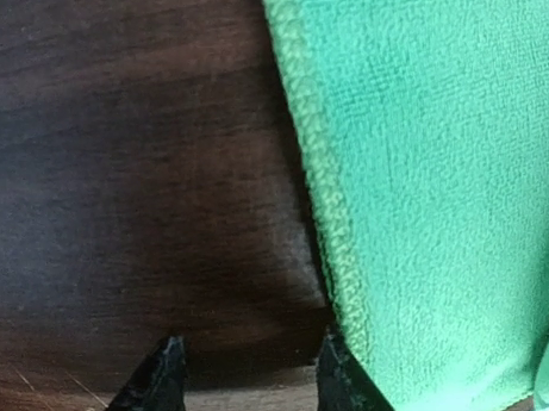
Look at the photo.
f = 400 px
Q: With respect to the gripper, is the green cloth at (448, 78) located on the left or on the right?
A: right
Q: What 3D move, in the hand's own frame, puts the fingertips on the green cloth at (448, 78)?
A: right 0.041 m, up 0.069 m, forward 0.013 m
